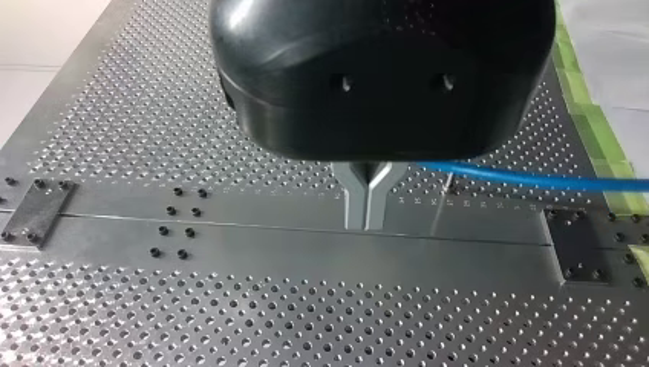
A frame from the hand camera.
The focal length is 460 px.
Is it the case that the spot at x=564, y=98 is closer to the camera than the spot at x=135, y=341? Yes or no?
No
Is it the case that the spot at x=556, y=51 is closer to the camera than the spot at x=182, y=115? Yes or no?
No
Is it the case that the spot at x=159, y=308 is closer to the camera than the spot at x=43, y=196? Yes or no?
Yes
